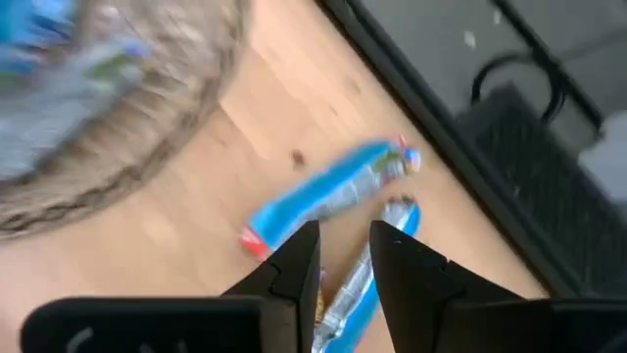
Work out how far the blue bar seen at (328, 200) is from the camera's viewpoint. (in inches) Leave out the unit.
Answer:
8.2
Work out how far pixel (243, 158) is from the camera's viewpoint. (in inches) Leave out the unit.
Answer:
8.9
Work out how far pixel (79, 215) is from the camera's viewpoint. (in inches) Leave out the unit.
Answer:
8.0
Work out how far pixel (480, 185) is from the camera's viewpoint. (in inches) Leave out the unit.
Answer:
9.5
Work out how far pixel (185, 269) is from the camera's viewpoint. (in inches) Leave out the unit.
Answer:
8.3
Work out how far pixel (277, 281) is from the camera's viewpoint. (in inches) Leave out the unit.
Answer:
2.5
